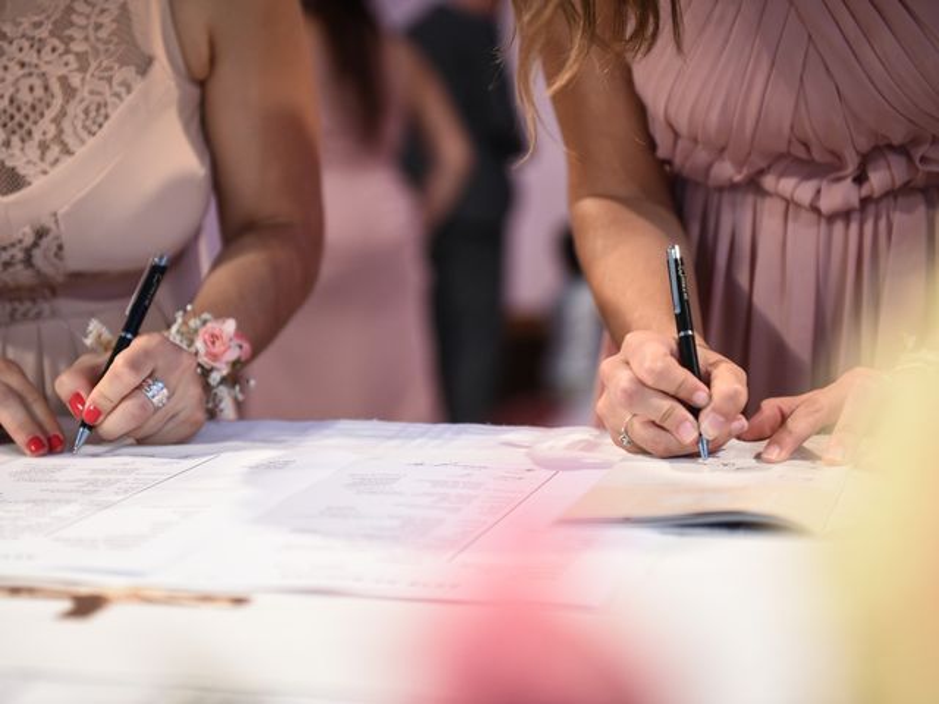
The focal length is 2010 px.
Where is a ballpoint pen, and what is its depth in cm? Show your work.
Location: (684, 326)
Opposite edges: (672, 245), (704, 458)
Apparent size = sqrt((704 - 672)^2 + (458 - 245)^2) = 215 px
Real size ≈ 13.0 cm
Distance = focal length * real size / apparent size = 2010 * 13.0 / 215 = 121.5 cm
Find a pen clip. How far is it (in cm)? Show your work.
Location: (674, 276)
Opposite edges: (672, 245), (677, 314)
Apparent size = sqrt((677 - 672)^2 + (314 - 245)^2) = 69 px
Real size ≈ 4.2 cm
Distance = focal length * real size / apparent size = 2010 * 4.2 / 69 = 122.3 cm
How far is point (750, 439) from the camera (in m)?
1.24
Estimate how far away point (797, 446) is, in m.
1.20
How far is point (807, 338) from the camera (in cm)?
140.5
